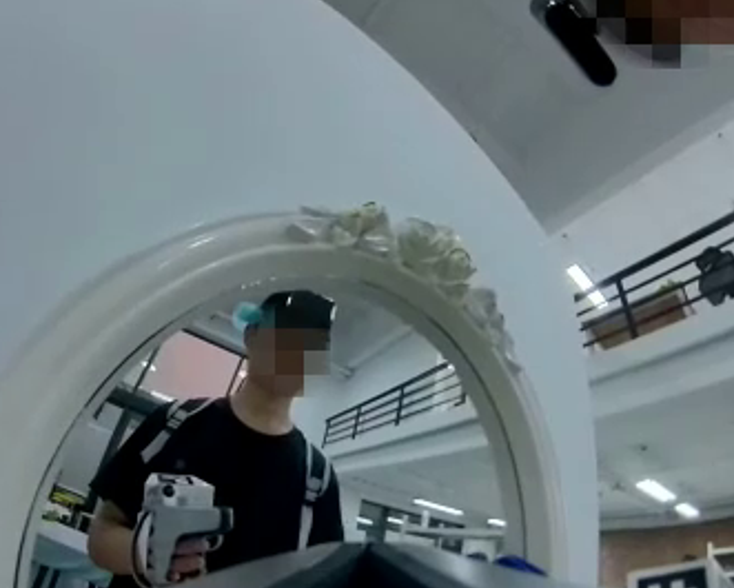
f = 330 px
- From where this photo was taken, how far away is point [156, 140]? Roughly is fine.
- 1 foot.
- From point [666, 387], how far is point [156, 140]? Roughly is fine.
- 10 feet.
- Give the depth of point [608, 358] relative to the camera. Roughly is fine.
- 7 feet.
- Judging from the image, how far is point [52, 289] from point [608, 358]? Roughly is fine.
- 10 feet.
